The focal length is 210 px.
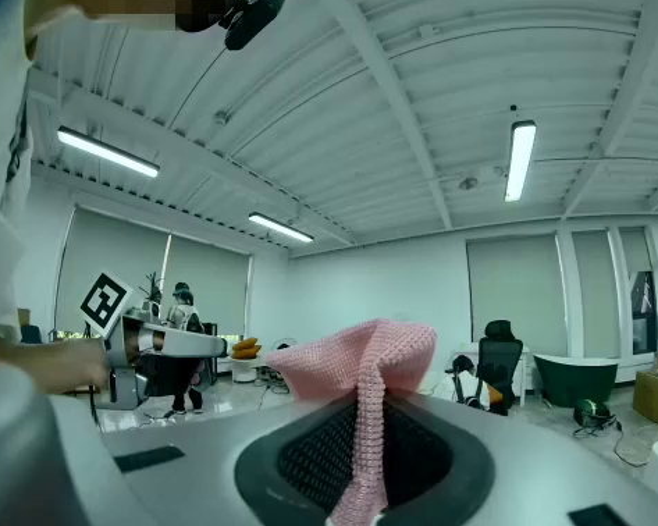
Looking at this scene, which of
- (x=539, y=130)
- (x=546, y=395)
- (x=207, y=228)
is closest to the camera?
(x=539, y=130)

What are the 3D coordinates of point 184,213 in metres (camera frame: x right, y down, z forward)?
(-2.523, -0.878, 3.414)

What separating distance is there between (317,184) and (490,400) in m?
2.954

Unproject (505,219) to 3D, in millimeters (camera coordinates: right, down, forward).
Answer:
(2608, -738, 2466)

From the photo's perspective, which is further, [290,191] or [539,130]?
[290,191]

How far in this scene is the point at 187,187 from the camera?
274.2cm

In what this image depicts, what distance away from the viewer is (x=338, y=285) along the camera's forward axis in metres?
4.140

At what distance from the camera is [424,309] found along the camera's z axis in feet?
10.100

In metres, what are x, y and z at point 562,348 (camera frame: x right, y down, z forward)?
(3.266, 1.167, 1.693)

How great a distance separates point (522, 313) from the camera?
2.222 metres

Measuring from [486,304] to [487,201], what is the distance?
156.5 cm

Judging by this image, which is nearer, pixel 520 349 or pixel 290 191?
pixel 520 349

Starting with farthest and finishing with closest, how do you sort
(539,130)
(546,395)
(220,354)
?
(546,395) > (539,130) > (220,354)

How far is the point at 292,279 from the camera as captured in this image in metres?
4.912

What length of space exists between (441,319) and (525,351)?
1.320m

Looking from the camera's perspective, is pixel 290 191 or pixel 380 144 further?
pixel 290 191

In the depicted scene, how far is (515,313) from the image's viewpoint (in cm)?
228.7

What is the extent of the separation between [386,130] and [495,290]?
2741 millimetres

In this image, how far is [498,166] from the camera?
1.598 metres

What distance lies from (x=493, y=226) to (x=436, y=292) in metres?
1.479

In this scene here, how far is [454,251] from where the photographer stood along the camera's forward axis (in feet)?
9.963

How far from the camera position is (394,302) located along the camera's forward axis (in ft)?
11.173

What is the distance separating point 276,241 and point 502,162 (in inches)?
166.48
